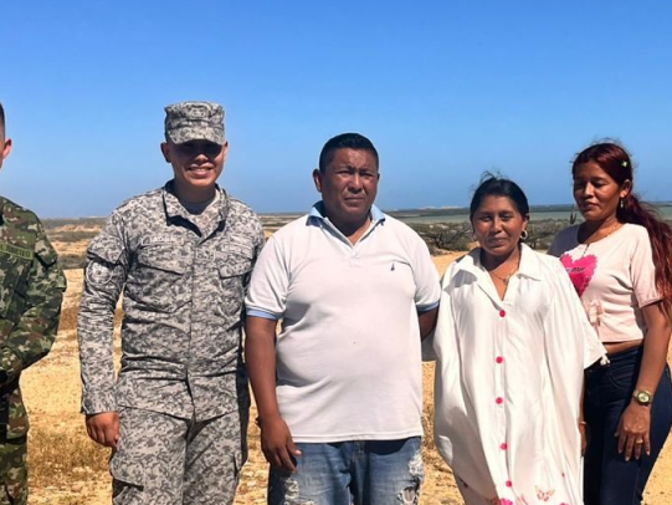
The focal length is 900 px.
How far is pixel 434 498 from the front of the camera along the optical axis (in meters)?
6.45

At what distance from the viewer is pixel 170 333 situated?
3461mm

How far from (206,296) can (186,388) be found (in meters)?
0.36

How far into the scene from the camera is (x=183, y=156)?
3532mm

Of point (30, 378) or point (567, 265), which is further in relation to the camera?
point (30, 378)

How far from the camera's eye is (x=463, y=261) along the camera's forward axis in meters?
3.66

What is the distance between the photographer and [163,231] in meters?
3.50

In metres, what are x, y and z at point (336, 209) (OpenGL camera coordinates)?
(0.00, 0.16, -3.48)

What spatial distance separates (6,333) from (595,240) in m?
2.34

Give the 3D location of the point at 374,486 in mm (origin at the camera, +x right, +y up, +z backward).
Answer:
(155, -928, -3534)

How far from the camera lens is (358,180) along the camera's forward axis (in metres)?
3.46

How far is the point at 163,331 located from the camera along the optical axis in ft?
11.4

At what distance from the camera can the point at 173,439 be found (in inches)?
136

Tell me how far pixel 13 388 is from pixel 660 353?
249cm

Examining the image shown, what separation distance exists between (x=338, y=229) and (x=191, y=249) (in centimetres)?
57

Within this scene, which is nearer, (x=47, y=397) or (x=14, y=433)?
(x=14, y=433)

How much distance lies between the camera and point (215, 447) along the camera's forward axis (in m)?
3.56

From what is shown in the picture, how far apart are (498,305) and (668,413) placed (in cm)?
88

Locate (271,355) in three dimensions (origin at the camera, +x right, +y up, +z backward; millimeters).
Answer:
(-242, -393, -3448)

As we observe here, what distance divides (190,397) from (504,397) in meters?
1.21
